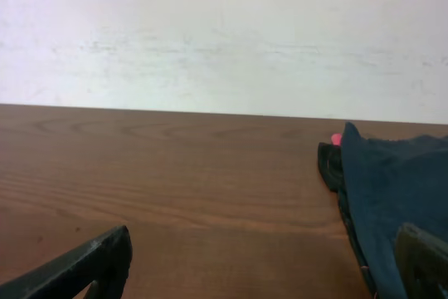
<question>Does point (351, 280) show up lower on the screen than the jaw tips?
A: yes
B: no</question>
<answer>A</answer>
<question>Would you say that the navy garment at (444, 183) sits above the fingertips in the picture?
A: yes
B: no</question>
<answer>A</answer>
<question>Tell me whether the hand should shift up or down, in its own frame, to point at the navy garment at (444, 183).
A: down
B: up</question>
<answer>A</answer>
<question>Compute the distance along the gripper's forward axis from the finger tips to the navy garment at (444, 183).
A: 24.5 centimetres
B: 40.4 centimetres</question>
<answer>A</answer>
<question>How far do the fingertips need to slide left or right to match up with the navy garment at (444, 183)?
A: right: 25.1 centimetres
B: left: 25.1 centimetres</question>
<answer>A</answer>
